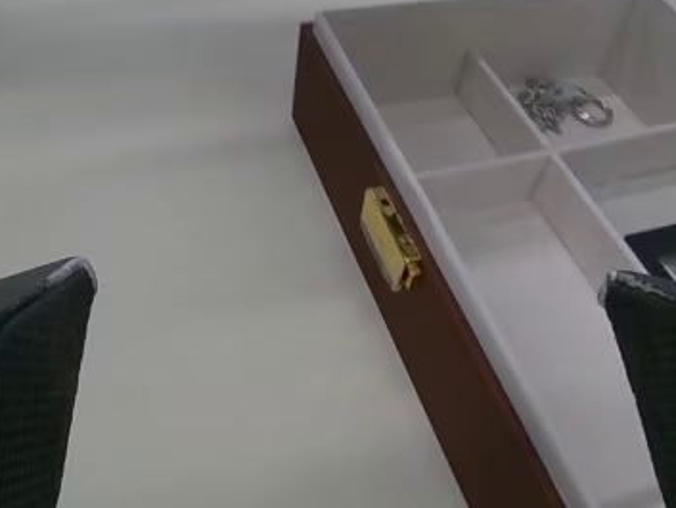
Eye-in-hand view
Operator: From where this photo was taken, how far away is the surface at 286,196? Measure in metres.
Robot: It's roughly 0.314 m from the lens.
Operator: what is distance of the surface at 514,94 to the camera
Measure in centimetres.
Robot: That's 36.7 cm.
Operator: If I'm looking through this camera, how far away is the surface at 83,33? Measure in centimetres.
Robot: That's 36.9 cm.
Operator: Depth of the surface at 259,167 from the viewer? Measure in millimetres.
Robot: Roughly 322 mm.
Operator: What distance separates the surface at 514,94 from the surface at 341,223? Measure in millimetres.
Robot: Around 123 mm, point to point.
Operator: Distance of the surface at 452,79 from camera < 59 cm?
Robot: yes
